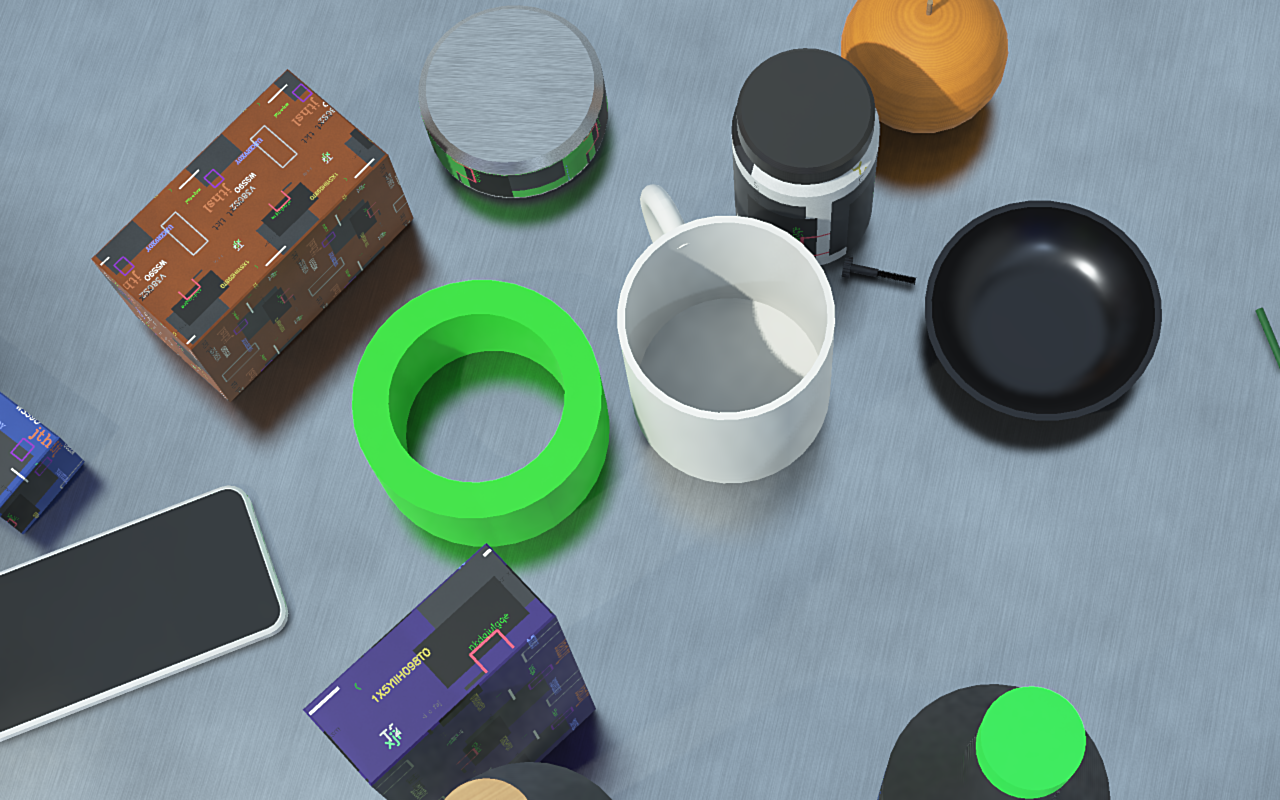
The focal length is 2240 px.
| camera range to the can near (x=514, y=101) | 39.9 in |
| the jar near (x=807, y=149) distance to camera | 36.3 in |
| depth to the bowl near (x=1043, y=310) | 39.4 in |
| which nearer the point at (x=1163, y=159) or the box near (x=457, y=687) | the box near (x=457, y=687) |
